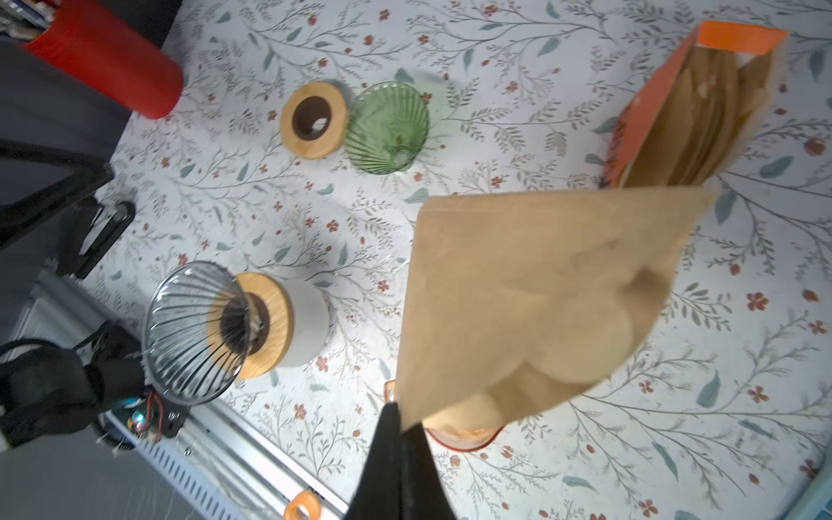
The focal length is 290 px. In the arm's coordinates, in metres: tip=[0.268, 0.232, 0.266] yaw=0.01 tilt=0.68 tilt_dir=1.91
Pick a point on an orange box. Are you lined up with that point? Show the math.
Orange box: at (741, 38)
Going straight down, the gripper lands at: (454, 339)
Error right in the picture: about 0.217 m
Error up in the picture: about 0.210 m
Picture right, in the arm's axes = (cos(yaw), sin(yaw)) = (cos(0.01), sin(0.01)) = (1.000, 0.010)
Picture up, in the arm's axes = (-sin(yaw), cos(yaw)) = (-0.010, 1.000)
Move = error right * picture right + error up * picture up = 0.217 * (1.000, 0.010) + 0.210 * (-0.010, 1.000) = (0.215, 0.212) m
Target = tip + move = (0.268, 0.232) + (0.215, 0.212) = (0.483, 0.444) m
Distance to move = sqrt(0.215^2 + 0.212^2) = 0.302 m
Lined up (within 0.02 m)? 0.302 >= 0.02, so no
